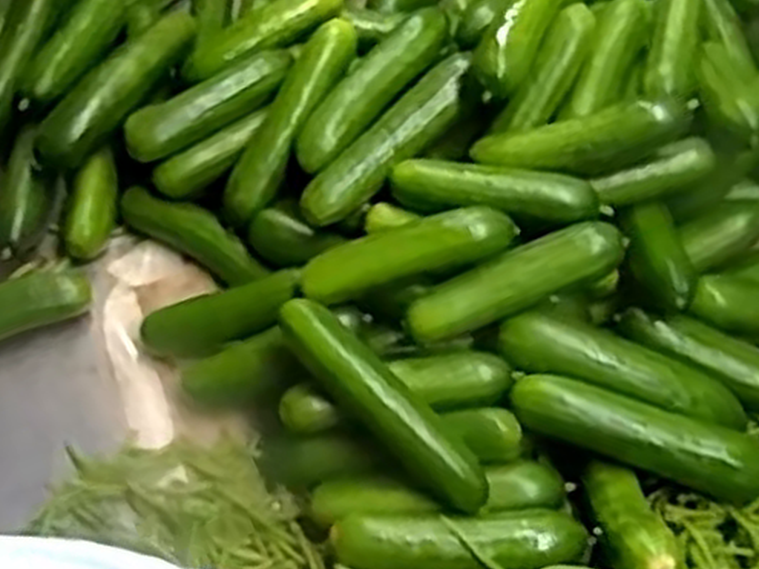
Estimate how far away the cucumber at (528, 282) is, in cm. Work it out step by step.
Opposite edges: (406, 328), (622, 235)
Physical size ≈ 11.9 cm
Size in pixels = √((622 - 406)² + (328 - 235)²) = 235 px
Focal length ≈ 1020 px
Depth = focal length × physical size / size in pixels = 1020 × 11.9 / 235 = 51.7 cm
